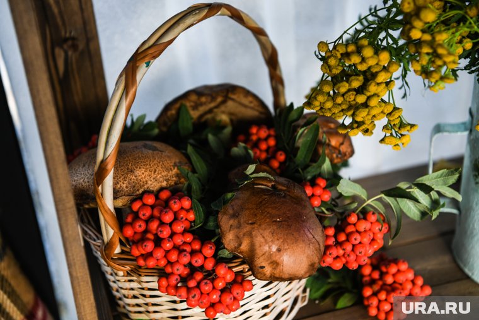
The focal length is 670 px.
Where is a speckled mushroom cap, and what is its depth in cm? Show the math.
Pixel: (130, 171)
Endpoints: (72, 184), (186, 160)
Size in pixels = √((186 - 72)² + (184 - 160)²) = 116 px
Real size ≈ 12.5 cm
Distance from the camera = focal length · real size / size in pixels = 670 · 12.5 / 116 = 72.2 cm
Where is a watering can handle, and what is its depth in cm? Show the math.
Pixel: (447, 130)
Endpoints: (445, 211), (449, 123)
Size in pixels = √((449 - 445)² + (211 - 123)²) = 88 px
Real size ≈ 10.3 cm
Distance from the camera = focal length · real size / size in pixels = 670 · 10.3 / 88 = 78.4 cm
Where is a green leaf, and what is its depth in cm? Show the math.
Pixel: (440, 178)
Endpoints: (414, 182), (459, 173)
Size in pixels = √((459 - 414)² + (182 - 173)²) = 46 px
Real size ≈ 4.9 cm
Distance from the camera = focal length · real size / size in pixels = 670 · 4.9 / 46 = 71.4 cm
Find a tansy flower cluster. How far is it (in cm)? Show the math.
Pixel: (358, 91)
Endpoints: (323, 41), (399, 148)
Size in pixels = √((399 - 323)² + (148 - 41)²) = 131 px
Real size ≈ 12.2 cm
Distance from the camera = focal length · real size / size in pixels = 670 · 12.2 / 131 = 62.4 cm
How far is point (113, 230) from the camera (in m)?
0.657
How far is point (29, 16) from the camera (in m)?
0.526
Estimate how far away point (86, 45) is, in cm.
86.0
